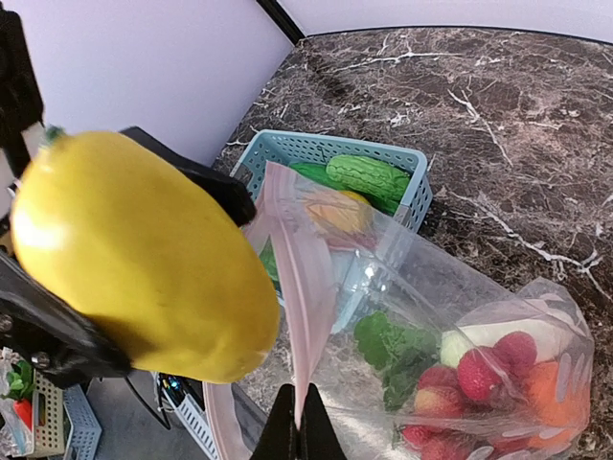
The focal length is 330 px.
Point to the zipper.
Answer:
[299, 288]

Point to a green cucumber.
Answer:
(369, 176)

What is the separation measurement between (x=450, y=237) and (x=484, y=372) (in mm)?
180

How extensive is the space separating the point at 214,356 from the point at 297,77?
0.703 m

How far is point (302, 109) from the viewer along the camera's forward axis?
0.613 meters

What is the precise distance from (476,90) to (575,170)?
19.1 cm

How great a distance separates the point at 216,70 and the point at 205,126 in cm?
13.7

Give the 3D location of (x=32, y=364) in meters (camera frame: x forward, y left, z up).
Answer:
(0.089, 0.101, -0.051)

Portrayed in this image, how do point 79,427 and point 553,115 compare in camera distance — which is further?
point 79,427

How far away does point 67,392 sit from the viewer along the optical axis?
1.995 feet

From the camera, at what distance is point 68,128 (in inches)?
20.36

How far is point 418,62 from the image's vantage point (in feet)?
1.612

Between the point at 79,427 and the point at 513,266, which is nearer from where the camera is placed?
the point at 513,266

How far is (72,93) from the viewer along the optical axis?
0.499 metres

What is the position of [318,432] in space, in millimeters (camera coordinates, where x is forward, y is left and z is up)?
(66, -5, -47)

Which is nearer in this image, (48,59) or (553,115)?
(553,115)

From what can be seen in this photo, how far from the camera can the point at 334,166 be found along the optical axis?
1.331 ft

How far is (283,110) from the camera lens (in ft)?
2.125

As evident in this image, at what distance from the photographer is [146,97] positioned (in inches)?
23.87

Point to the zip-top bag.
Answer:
(450, 288)
